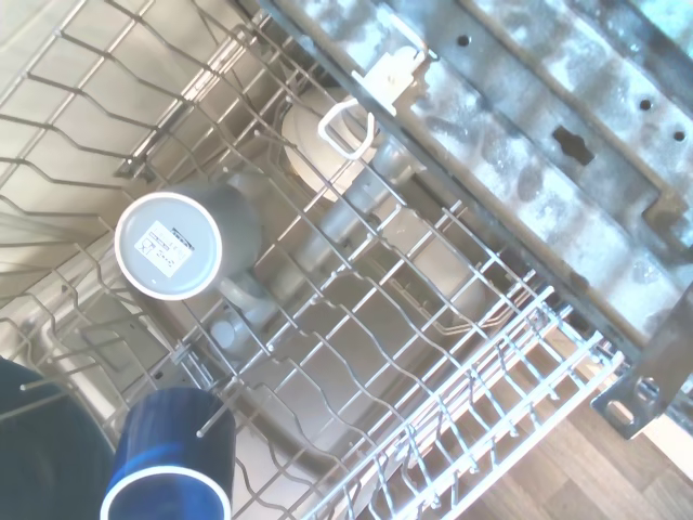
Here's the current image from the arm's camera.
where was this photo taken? it's looking into an open dishwasher, with its wire rack pulled out.
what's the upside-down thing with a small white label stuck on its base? it's a grey mug.
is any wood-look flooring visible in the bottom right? yes, there is
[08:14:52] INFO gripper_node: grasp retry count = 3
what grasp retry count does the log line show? 3 retries
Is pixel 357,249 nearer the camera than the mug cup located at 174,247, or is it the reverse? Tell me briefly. Going with the mug cup located at 174,247.
